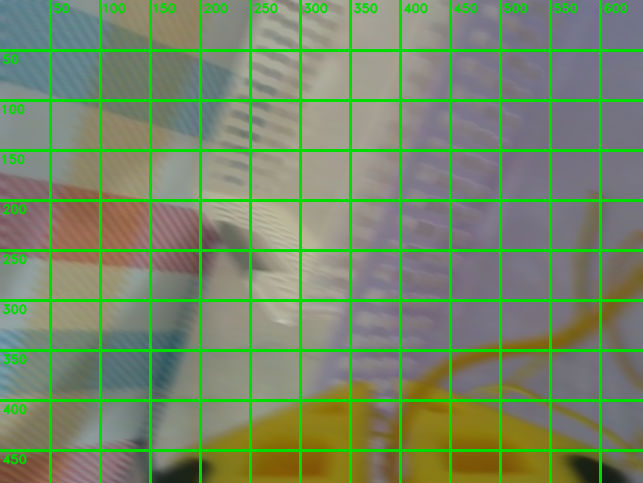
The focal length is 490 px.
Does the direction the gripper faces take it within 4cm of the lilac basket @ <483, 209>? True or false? false
